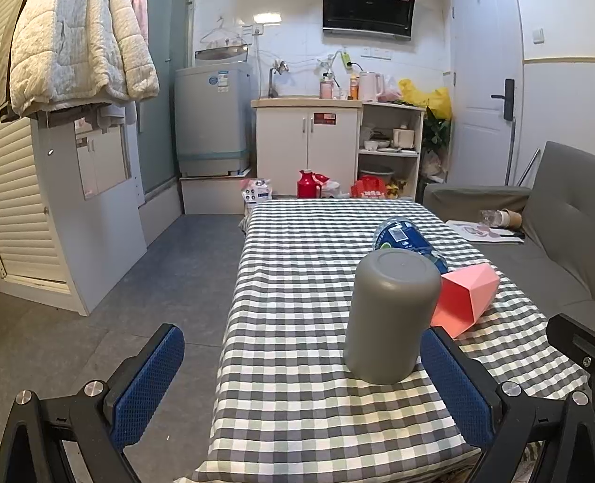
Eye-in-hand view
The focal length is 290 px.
Which is the closer of the two, pixel x=135, y=126 or pixel x=273, y=47? -> pixel x=135, y=126
Does pixel x=367, y=117 lie beyond 3 metres of the camera? -> no
Is pixel x=338, y=142 nearer to the point the photo was taken from than pixel x=186, y=388? -> no
Distance of pixel x=429, y=60 from the lens? Round it. -> 1.9 metres
How much distance lies between pixel x=338, y=142 and pixel x=371, y=153, point to point? Round it. -> 0.3 metres
Estimate how far pixel x=367, y=117 lies from pixel x=273, y=47 in the physical scene. Round it. -> 1.0 metres
Estimate the distance that separates pixel x=135, y=126 and pixel x=186, y=388. Round it. -> 1.4 metres
So how far away from us is pixel x=371, y=153 in this picture? Round it. -> 2.0 metres
